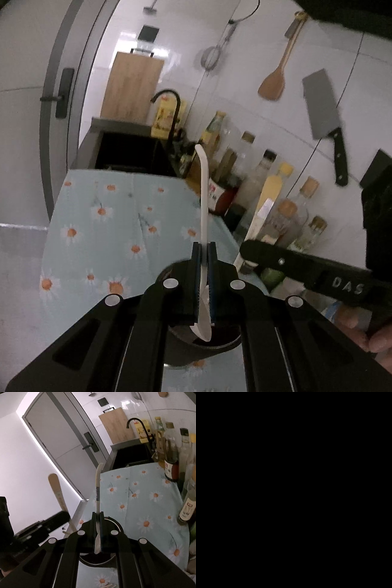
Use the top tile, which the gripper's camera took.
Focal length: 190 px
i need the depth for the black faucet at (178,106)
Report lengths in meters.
0.823 meters
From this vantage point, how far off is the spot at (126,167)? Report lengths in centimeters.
95.5 centimeters
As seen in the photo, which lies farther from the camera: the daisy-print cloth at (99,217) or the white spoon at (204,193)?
The daisy-print cloth
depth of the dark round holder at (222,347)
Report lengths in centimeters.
12.1 centimeters
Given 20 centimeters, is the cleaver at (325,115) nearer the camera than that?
No
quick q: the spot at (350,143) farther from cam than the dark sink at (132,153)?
No
